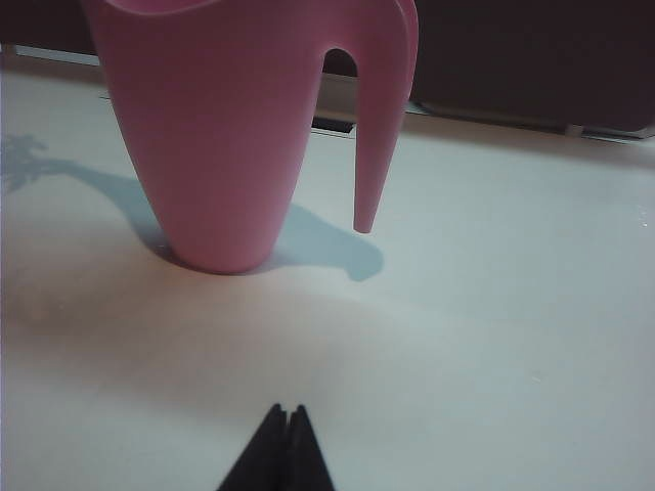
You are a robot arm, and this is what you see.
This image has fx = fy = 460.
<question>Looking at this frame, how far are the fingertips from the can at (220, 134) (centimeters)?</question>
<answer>That's about 20.7 cm.</answer>
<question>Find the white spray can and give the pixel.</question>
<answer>The camera can't see the white spray can from here.</answer>
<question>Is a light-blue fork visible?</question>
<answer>nope</answer>
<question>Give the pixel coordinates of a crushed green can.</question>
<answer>I don't see the crushed green can anywhere in the frame.</answer>
